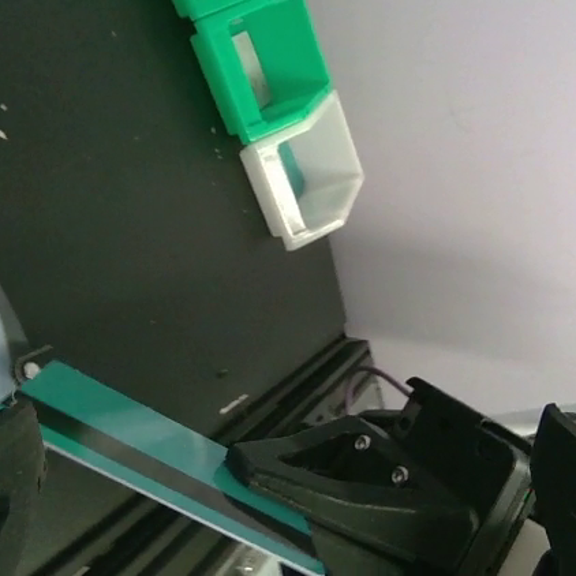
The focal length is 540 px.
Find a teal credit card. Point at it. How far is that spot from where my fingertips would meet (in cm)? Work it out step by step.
Where the fingertips would meet: pixel (288, 438), depth: about 9.6 cm
Teal credit card: pixel (97, 426), depth: about 13.8 cm
Forward = object depth - fingertip depth = 13.8 - 9.6 = 4.2 cm
Right of the fingertips: about -4.9 cm
Down from the fingertips: about 1.2 cm
Distance = sqrt(forward^2 + right^2 + down^2) = sqrt(4.2^2 + (-4.9)^2 + 1.2^2) = 6.6 cm
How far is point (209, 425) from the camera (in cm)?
42.8
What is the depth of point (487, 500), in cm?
17.4
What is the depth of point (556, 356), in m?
0.733
